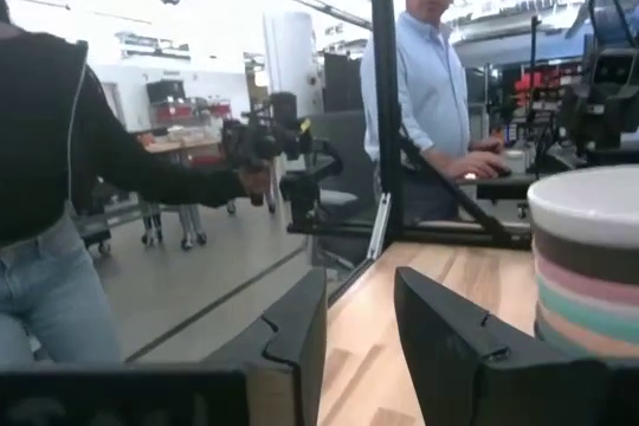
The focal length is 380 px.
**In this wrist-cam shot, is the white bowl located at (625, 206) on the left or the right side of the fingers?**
right

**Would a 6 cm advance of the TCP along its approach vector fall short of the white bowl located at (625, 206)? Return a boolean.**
True

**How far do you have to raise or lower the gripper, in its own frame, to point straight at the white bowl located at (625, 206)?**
2.2 cm down

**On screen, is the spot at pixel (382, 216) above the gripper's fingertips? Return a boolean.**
True

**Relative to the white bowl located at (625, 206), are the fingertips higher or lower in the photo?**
Lower

